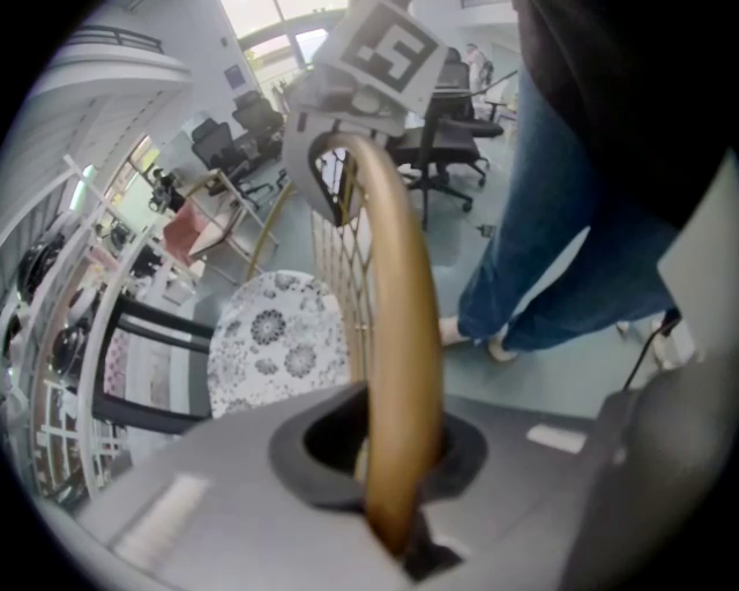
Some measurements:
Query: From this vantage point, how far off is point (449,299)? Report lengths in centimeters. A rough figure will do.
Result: Around 90 cm.
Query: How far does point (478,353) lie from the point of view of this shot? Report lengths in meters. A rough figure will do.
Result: Around 0.78 m.
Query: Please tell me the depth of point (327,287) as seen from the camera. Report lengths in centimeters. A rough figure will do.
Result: Around 35 cm.
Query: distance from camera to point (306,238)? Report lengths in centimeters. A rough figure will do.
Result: Around 133 cm.
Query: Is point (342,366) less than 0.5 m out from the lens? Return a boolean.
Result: True
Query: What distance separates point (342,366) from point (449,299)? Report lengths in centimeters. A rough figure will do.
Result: Around 80 cm.
